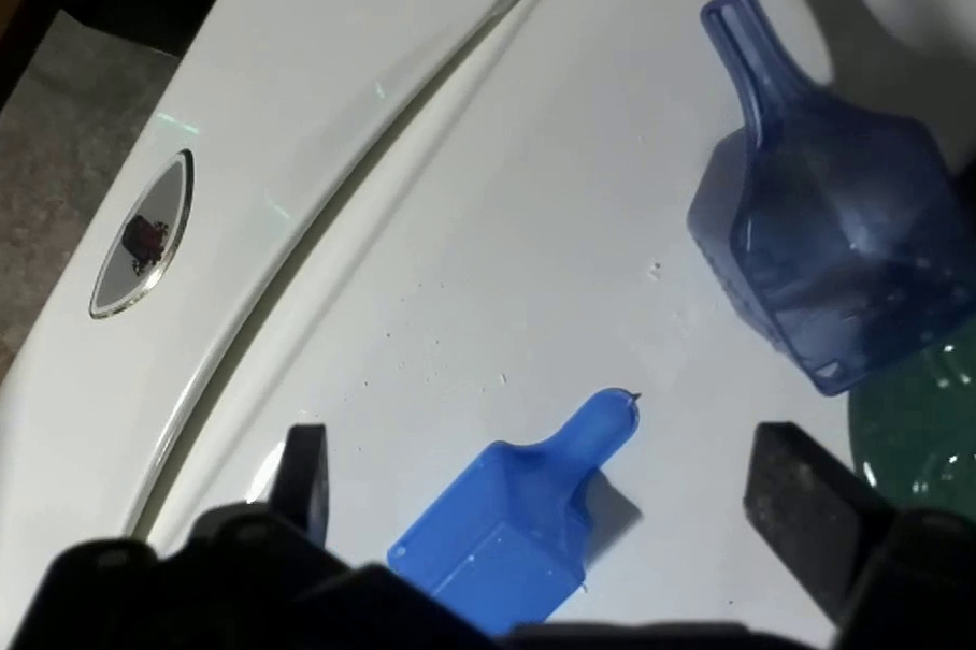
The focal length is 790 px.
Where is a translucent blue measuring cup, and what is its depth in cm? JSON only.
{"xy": [831, 226], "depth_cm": 25.1}
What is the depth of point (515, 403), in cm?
33.8
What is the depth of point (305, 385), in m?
0.34
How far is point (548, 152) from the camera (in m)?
0.31
